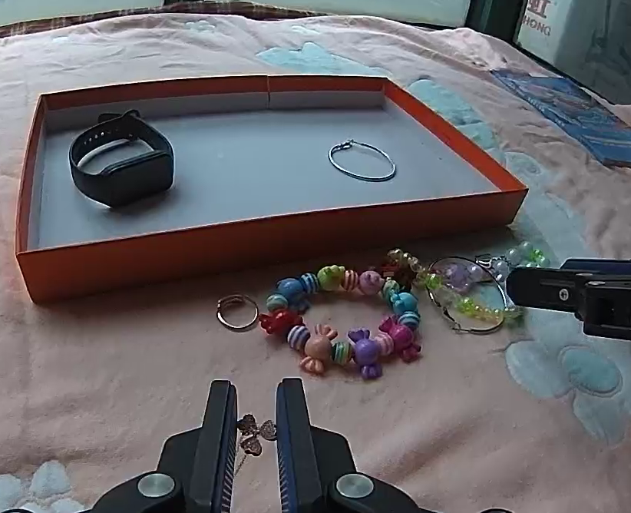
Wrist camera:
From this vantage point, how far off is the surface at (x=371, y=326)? roughly 21.5 cm
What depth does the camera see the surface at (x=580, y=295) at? roughly 18.1 cm
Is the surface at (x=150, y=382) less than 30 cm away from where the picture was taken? yep
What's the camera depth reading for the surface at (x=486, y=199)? roughly 27.5 cm
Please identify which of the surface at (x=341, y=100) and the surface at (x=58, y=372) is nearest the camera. the surface at (x=58, y=372)
